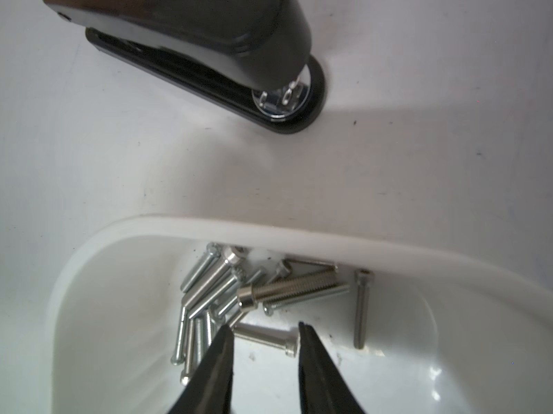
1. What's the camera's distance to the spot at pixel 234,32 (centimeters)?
about 6.4 cm
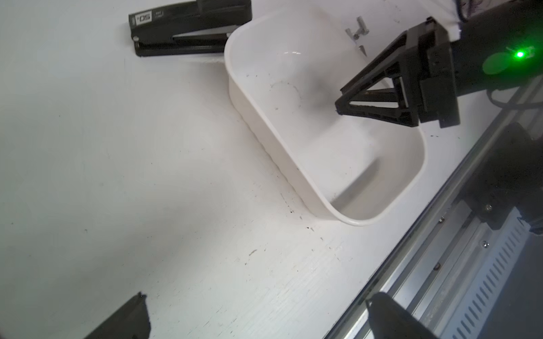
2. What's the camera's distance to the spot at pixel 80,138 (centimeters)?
about 24.0 cm
